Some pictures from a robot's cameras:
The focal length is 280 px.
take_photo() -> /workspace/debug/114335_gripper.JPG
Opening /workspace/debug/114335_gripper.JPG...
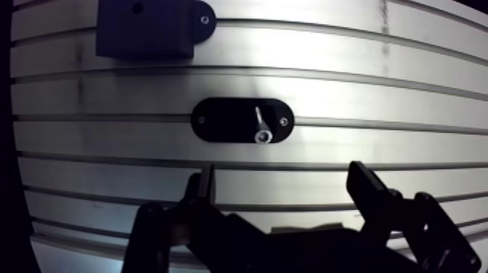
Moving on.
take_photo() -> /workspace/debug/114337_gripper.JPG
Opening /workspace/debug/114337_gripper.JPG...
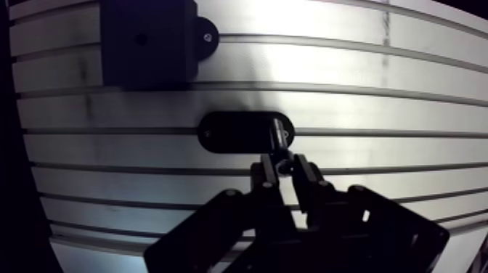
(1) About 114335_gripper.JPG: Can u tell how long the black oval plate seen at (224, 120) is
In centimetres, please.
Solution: Approx. 10.4 cm
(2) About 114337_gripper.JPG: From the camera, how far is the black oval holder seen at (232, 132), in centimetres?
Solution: Approx. 29.1 cm
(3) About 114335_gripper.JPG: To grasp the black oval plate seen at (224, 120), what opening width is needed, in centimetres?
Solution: Approx. 4.5 cm
